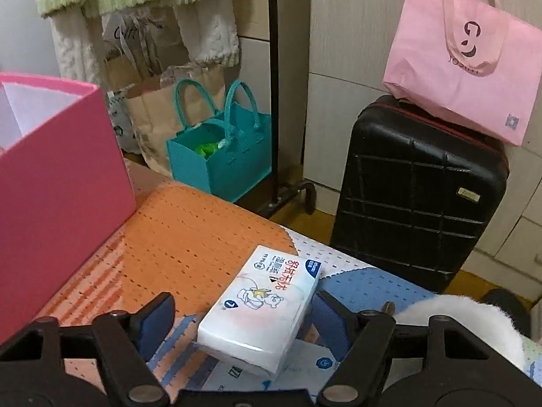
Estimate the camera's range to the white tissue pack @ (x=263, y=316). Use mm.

I'd say 149 millimeters.

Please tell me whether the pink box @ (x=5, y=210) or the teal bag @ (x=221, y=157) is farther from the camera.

I think the teal bag.

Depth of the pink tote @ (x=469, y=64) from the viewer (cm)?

Approximately 45.7 centimeters.

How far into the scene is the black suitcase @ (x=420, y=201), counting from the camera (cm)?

60.8 centimeters or so.

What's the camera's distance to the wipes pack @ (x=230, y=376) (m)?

Looks like 0.167 meters.

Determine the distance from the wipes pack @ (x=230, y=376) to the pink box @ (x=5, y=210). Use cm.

Looks like 15.6 centimeters.

